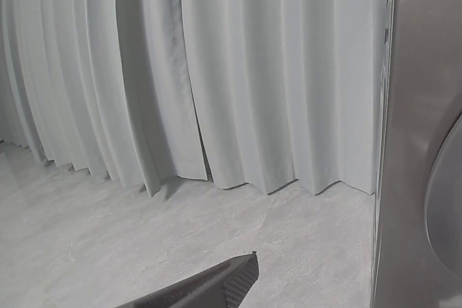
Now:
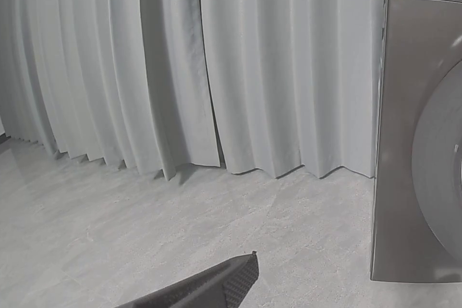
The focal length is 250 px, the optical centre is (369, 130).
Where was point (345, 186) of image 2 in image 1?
[342, 204]
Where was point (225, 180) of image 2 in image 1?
[213, 196]
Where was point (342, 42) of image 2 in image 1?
[339, 44]
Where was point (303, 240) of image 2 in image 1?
[295, 269]
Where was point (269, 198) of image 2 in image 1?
[259, 218]
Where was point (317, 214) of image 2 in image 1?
[311, 238]
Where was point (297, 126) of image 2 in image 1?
[290, 138]
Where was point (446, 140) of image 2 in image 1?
out of view
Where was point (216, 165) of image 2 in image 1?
[203, 178]
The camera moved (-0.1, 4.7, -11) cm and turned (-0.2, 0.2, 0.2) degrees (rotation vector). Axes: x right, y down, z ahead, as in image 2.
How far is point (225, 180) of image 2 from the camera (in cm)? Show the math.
Same point in image 1: (213, 196)
Lens distortion: too large to triangulate
Estimated depth ≈ 105.9 cm
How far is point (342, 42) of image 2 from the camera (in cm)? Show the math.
Same point in image 1: (339, 44)
Lens distortion: small
With the camera's turn undone = (339, 44) rotated by (0.2, -0.2, -0.2) degrees = (338, 43)
Parallax in x = 338 - 342 = -4 px, too small to triangulate
Estimated depth ≈ 92.9 cm
